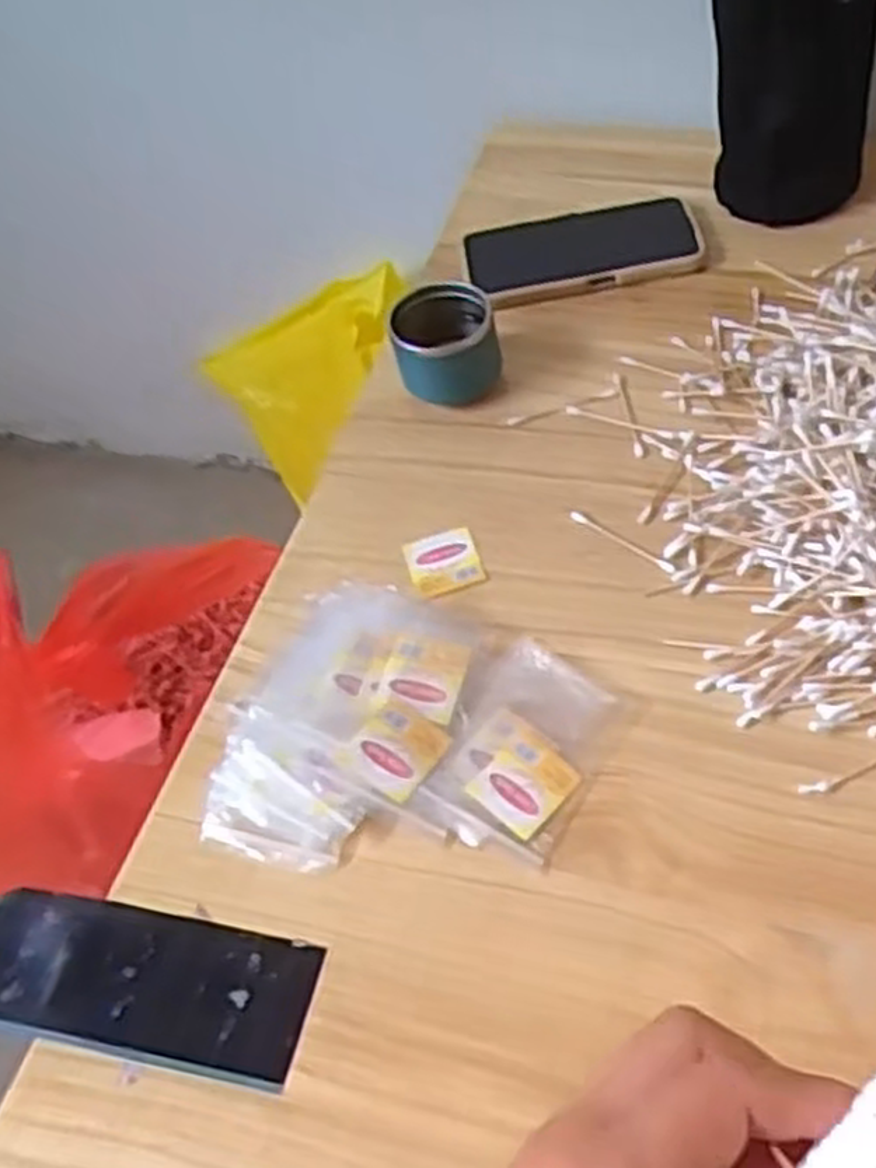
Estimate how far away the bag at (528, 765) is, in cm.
51.1
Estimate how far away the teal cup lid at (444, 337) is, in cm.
65.0
